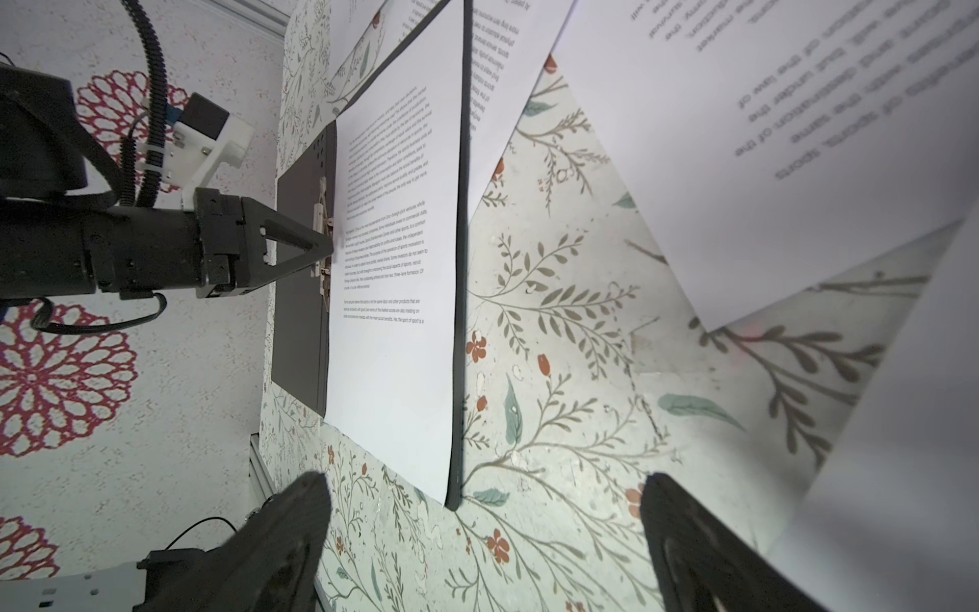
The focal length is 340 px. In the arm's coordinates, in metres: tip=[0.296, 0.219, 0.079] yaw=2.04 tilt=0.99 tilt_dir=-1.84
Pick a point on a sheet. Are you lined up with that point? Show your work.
Sheet: at (787, 120)
Where the gripper would land if lowered straight down: (602, 446)
Gap right in the picture ≈ 0.065 m
Gap up in the picture ≈ 0.097 m
Picture right, in the arm's axes = (cos(yaw), sin(yaw)) = (cos(2.04), sin(2.04)) = (-0.452, 0.892)
Picture up, in the arm's axes = (-sin(yaw), cos(yaw)) = (-0.892, -0.452)
Move = gap right × picture right + gap up × picture up = 0.065 × (-0.452, 0.892) + 0.097 × (-0.892, -0.452) = (-0.116, 0.014) m
Target = tip + move = (0.296, 0.219) + (-0.116, 0.014) = (0.180, 0.233) m
Distance to move = √((-0.116)² + 0.014²) = 0.117 m
Lined up (within 0.02 m)? 0.117 ≥ 0.02, so no
